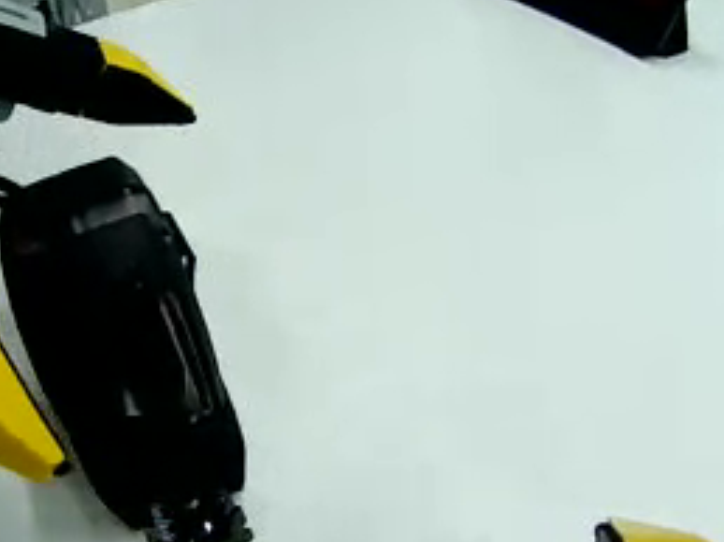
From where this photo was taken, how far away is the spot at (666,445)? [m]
0.180 m.
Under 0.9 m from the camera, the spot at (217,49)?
Yes
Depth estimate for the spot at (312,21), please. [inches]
Its depth is about 16.7 in.
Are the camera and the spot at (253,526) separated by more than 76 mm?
Yes
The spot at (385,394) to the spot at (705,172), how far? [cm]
They're about 23.6 cm apart.
